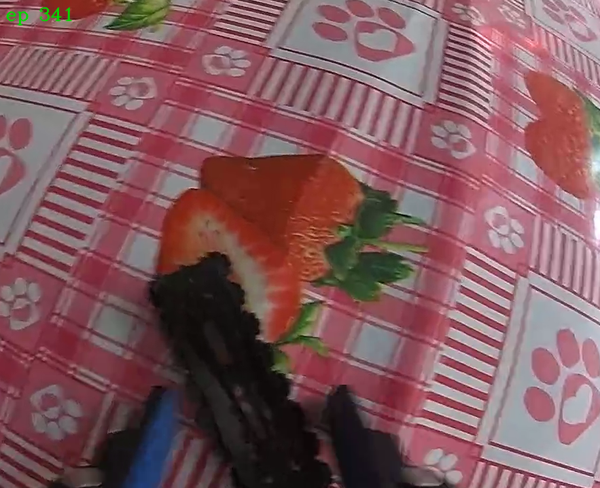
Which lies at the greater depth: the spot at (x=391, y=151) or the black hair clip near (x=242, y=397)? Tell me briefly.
Looks like the spot at (x=391, y=151).
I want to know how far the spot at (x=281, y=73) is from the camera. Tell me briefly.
Somewhere near 16.3 cm.
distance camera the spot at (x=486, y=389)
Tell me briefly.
About 13.0 cm from the camera.
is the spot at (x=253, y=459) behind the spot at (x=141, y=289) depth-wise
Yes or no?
no
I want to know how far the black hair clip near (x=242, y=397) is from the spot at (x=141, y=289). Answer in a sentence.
They're about 4.8 cm apart.
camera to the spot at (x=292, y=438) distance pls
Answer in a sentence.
I'd say 11.2 cm.
